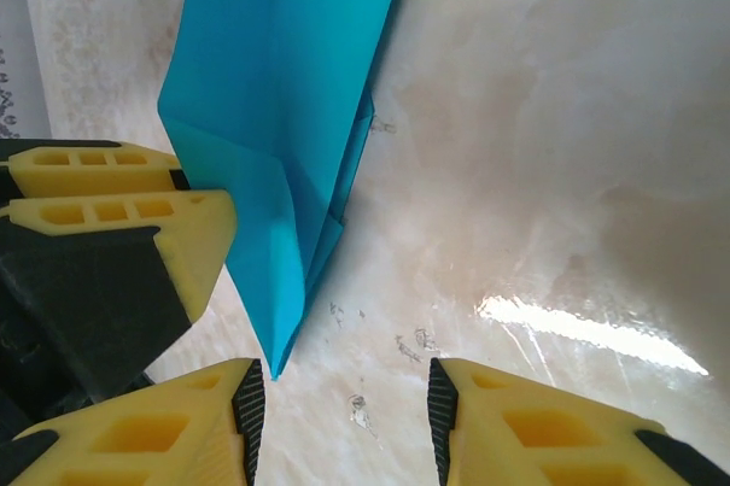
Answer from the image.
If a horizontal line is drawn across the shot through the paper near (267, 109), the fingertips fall below it.
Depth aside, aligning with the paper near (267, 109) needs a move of 2.8 cm left and 2.8 cm up.
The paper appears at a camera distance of 16.9 cm.
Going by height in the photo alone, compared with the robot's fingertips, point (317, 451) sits lower.
